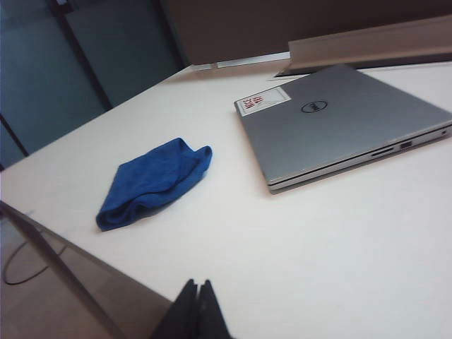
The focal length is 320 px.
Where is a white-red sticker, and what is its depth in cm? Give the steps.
Position in the image: (265, 99)
Edges: (239, 108), (285, 92)
Size in pixels = √((285 − 239)² + (108 − 92)²) = 49 px
True size ≈ 9.0 cm
Depth = focal length × true size / size in pixels = 320 × 9.0 / 49 = 58.8 cm
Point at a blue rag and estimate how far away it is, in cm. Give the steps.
Position in the image: (150, 181)
Edges: (102, 206), (210, 149)
Size in pixels = √((210 − 102)² + (206 − 149)²) = 122 px
True size ≈ 17.7 cm
Depth = focal length × true size / size in pixels = 320 × 17.7 / 122 = 46.4 cm
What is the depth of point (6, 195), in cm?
65.7
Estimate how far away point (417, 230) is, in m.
0.271
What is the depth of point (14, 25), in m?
2.282
